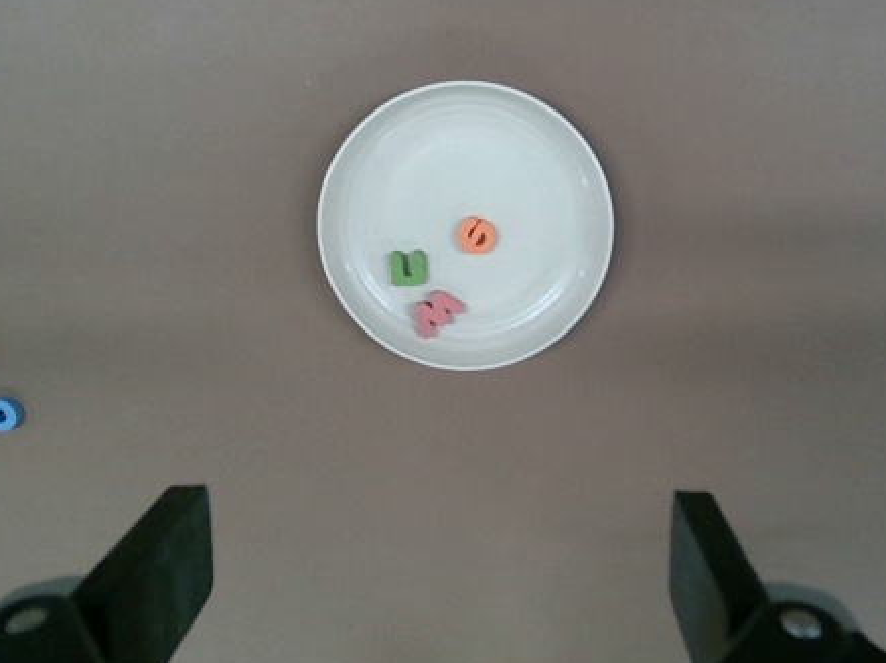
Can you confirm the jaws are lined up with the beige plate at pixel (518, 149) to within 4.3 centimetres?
No.
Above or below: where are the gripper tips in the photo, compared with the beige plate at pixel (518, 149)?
Below.
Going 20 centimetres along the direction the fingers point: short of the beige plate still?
Yes.
